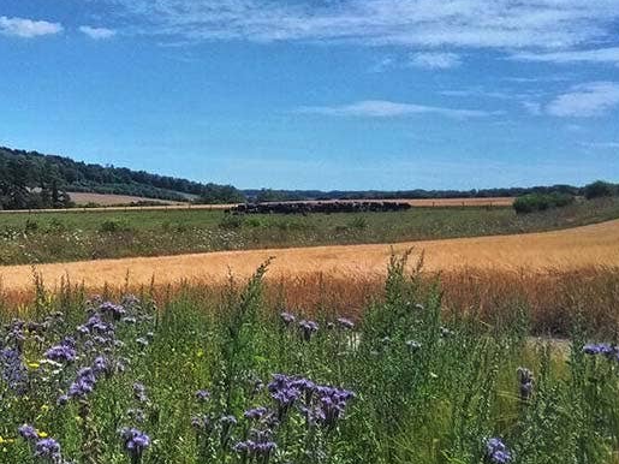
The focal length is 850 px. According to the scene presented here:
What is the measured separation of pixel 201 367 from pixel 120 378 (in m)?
1.65

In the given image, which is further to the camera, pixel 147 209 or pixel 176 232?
pixel 147 209

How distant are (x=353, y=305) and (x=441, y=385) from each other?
22.5 ft

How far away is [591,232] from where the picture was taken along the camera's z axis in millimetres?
26217

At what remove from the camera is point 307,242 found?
38065mm

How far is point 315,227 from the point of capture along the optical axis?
45.0m

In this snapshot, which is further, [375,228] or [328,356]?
[375,228]

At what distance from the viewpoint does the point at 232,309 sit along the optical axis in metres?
7.46

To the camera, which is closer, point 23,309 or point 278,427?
point 278,427

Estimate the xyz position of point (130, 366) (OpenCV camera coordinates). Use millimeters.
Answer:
(-986, 738, 4591)

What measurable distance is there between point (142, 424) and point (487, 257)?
11.6 meters

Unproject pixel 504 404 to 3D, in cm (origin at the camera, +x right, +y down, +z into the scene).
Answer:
(114, 102, 509)

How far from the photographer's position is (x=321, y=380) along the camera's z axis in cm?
484

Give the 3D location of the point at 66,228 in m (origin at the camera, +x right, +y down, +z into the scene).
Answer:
(-10.43, -0.13, 35.71)

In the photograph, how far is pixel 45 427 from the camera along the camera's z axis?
3982 millimetres

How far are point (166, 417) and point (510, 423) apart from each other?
78.2 inches

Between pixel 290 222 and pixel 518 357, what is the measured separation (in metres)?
40.8

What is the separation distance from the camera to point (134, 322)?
5.89 m

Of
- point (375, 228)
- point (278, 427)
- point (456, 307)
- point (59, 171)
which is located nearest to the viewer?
point (278, 427)

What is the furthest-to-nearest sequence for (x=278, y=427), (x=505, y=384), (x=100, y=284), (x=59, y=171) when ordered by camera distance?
(x=59, y=171) > (x=100, y=284) > (x=505, y=384) > (x=278, y=427)

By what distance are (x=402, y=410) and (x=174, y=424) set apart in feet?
3.83

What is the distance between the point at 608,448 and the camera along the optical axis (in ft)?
12.4

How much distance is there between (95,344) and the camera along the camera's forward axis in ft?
16.1
